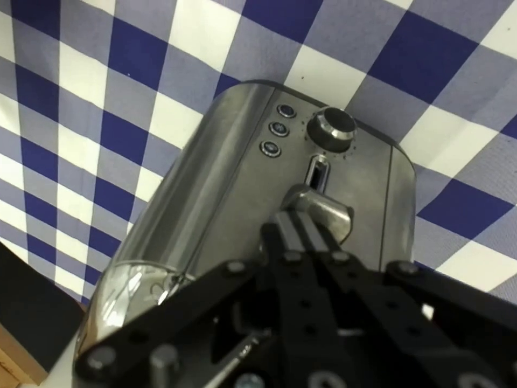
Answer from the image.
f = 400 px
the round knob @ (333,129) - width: 3 centimeters
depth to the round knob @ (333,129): 22 centimeters
